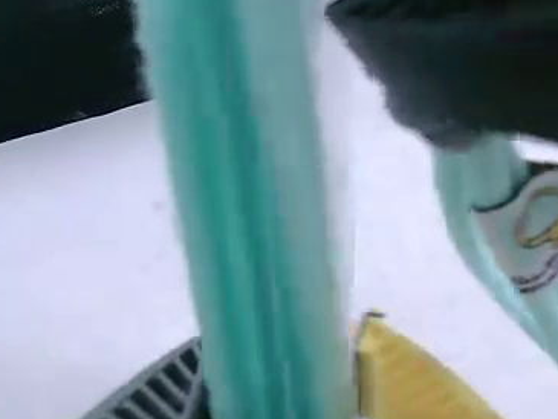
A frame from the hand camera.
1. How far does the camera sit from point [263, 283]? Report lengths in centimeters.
Looks like 10.7 centimeters.
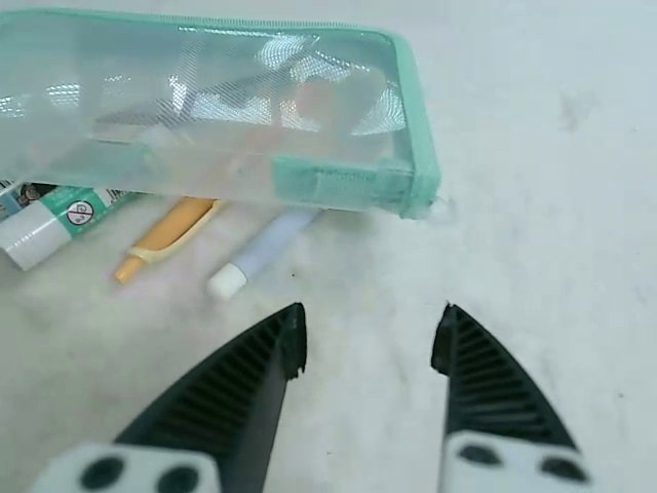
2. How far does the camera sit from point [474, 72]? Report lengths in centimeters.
Looks like 30.0 centimeters.
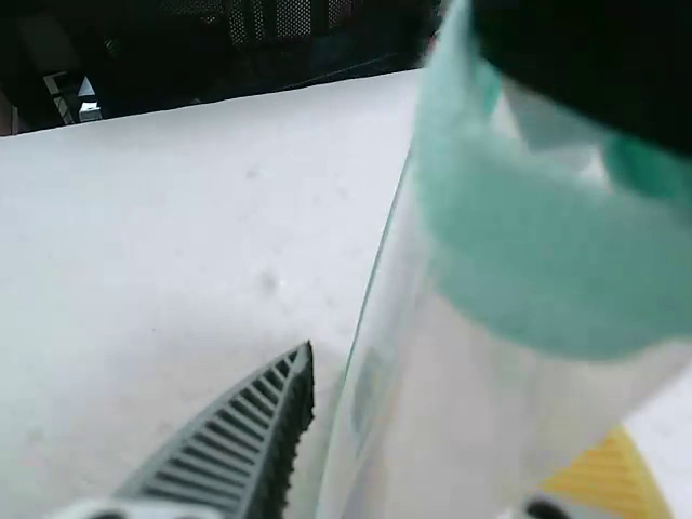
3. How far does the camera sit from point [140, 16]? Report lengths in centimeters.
Looks like 53.5 centimeters.
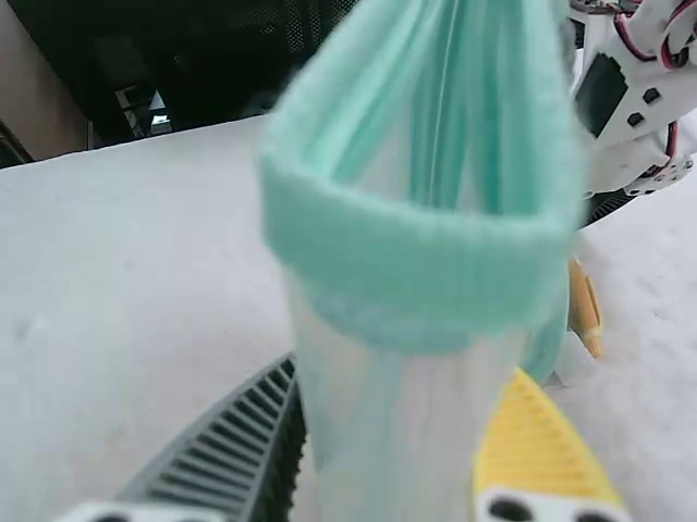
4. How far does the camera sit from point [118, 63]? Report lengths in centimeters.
Looks like 141.2 centimeters.
